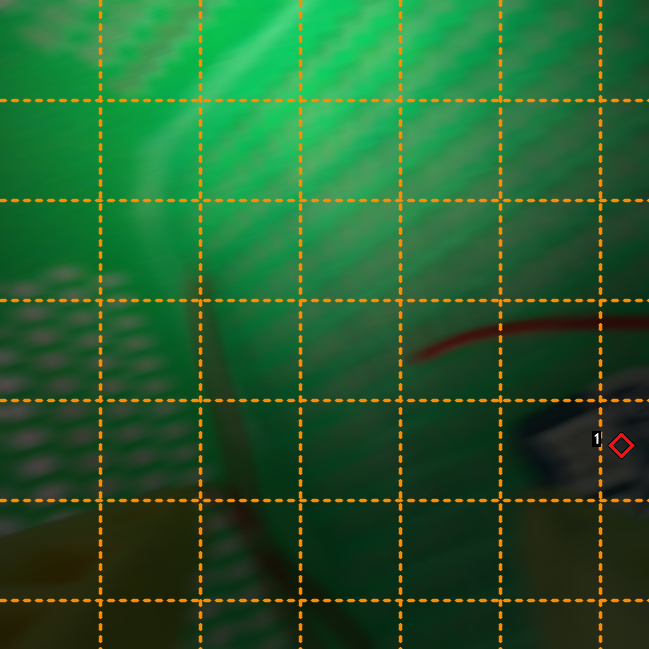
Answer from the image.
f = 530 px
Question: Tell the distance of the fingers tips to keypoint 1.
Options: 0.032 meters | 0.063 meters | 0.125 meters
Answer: 0.063 meters

